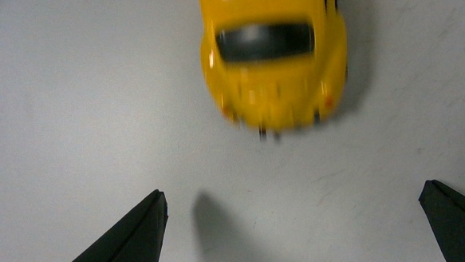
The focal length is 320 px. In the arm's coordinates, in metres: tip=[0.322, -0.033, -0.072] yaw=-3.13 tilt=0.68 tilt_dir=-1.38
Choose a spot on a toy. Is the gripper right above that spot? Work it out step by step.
Toy: pixel (271, 23)
Where the gripper would land: (281, 191)
Error right in the picture ~ 0.000 m
Error up in the picture ~ 0.044 m
Picture right, in the arm's axes = (cos(yaw), sin(yaw)) = (cos(-3.13), sin(-3.13)) = (-1.000, -0.012)
Picture up, in the arm's axes = (-sin(yaw), cos(yaw)) = (0.012, -1.000)
Move = error right * picture right + error up * picture up = 0.000 * (-1.000, -0.012) + 0.044 * (0.012, -1.000) = (0.001, -0.044) m
Target = tip + move = (0.322, -0.033) + (0.001, -0.044) = (0.323, -0.077) m
Distance to move = sqrt(0.001**2 + (-0.044)**2) = 0.044 m
Lined up (within 0.02 m)? 0.044 >= 0.02, so no
